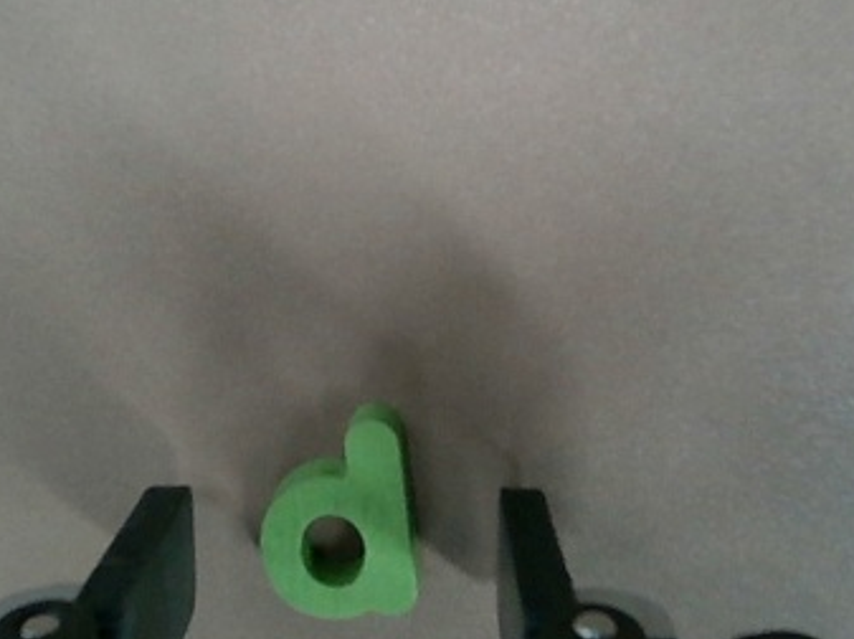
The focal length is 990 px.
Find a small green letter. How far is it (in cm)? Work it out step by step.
Position in the image: (358, 579)
Endpoints: (264, 519), (410, 506)
Span in the image = sqrt((410 - 264)**2 + (519 - 506)**2) = 147 px
Physical span ~ 2.4 cm
Depth = focal length * physical span / span in the image = 990 * 2.4 / 147 = 16.2 cm
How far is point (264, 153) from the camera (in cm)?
15.4
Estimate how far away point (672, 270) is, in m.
0.151
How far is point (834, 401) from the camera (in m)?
0.152
